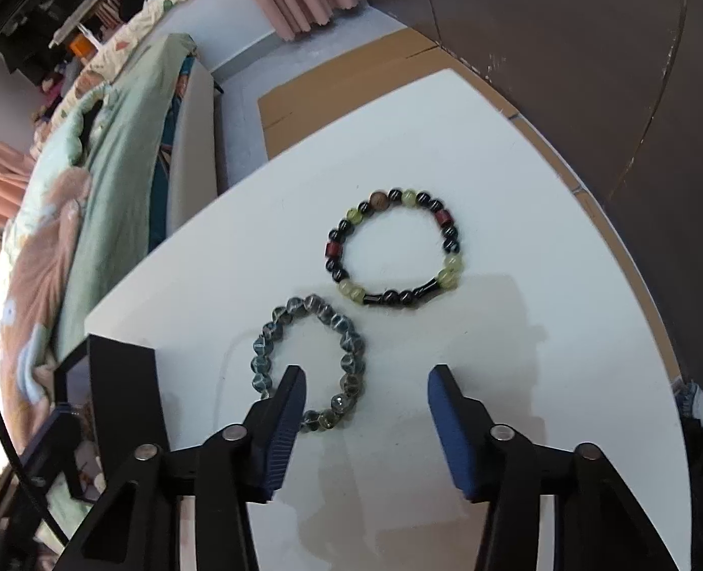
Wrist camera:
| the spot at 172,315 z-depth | 19.8 centimeters |
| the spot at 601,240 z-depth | 10.7 centimeters |
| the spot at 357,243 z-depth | 15.6 centimeters |
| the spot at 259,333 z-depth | 16.4 centimeters |
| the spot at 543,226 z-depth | 12.1 centimeters |
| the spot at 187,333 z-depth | 18.8 centimeters |
